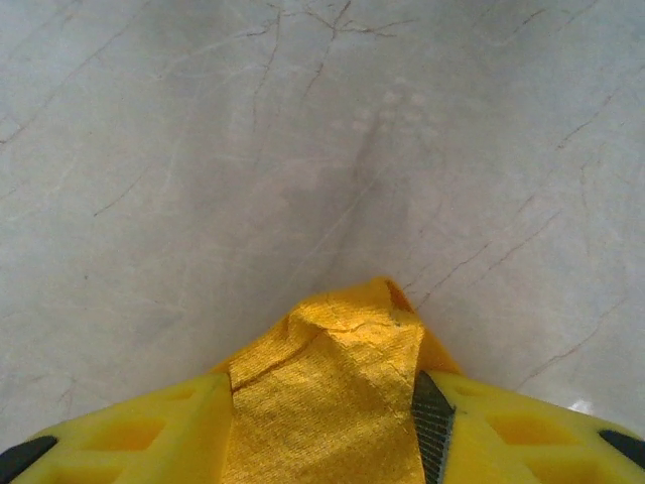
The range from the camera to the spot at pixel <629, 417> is nine centimetres.
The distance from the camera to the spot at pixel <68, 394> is ten centimetres.
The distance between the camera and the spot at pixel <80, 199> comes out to ten centimetres.
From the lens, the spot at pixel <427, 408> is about eight centimetres away.
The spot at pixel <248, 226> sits nine centimetres from the camera.
